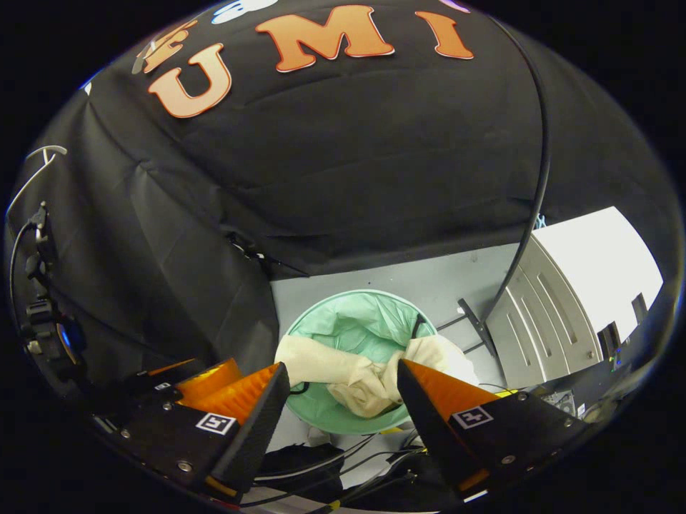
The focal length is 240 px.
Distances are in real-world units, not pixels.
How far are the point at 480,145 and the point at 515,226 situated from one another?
1.492 feet

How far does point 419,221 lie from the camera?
0.841 m

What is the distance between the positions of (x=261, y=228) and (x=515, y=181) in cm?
106.5

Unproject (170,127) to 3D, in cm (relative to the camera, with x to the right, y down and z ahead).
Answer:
(-63.8, -56.0, 52.6)

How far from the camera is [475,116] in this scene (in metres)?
0.514

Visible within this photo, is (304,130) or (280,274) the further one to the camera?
(280,274)

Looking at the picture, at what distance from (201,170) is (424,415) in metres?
0.998

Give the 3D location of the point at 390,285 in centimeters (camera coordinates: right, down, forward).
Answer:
(18.8, 12.6, 88.4)

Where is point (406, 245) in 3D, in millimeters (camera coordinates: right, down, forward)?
(270, -54, 937)

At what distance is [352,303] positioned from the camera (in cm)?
52.4

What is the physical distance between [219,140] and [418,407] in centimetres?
89.9

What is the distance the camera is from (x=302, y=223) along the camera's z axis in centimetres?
88.6

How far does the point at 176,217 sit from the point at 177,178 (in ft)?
0.606

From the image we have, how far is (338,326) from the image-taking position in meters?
0.581

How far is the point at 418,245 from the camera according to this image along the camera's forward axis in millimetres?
924

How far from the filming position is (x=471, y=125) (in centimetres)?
54.3

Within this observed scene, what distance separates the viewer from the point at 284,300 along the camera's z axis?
3.317 feet

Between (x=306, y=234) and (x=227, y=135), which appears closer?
(x=227, y=135)

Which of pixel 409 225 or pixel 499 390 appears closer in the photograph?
pixel 499 390

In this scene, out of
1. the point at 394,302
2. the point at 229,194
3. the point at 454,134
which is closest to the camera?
the point at 394,302

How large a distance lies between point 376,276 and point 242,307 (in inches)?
23.75

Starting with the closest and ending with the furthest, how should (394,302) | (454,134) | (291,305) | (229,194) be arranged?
(394,302) < (454,134) < (229,194) < (291,305)

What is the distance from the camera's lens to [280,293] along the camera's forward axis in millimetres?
1047
